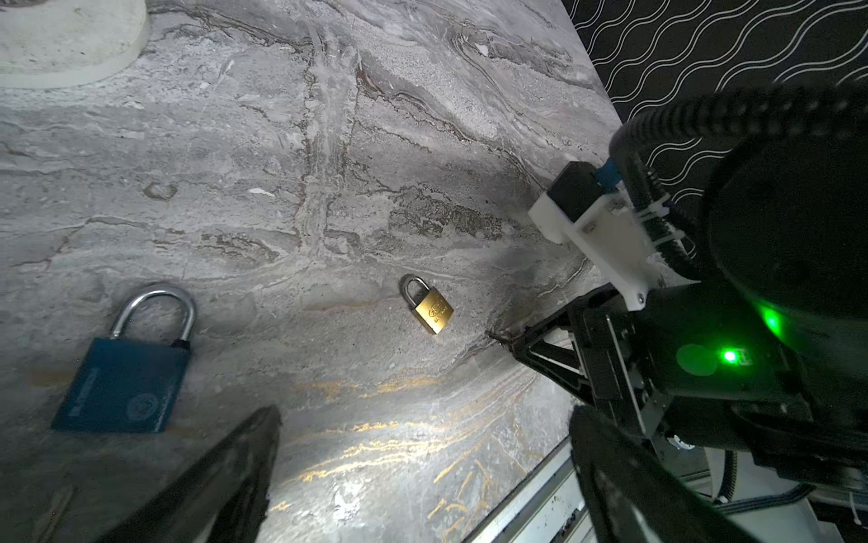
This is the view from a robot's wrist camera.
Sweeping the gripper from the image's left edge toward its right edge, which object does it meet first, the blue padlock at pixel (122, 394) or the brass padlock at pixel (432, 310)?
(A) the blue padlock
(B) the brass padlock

A

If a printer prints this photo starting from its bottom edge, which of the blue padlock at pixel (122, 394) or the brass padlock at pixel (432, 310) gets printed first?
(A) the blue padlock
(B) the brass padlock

A

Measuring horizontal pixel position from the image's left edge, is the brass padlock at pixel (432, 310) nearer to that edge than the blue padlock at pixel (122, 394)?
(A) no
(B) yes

A

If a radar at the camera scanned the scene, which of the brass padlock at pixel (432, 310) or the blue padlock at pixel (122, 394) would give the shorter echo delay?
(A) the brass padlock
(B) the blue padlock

B

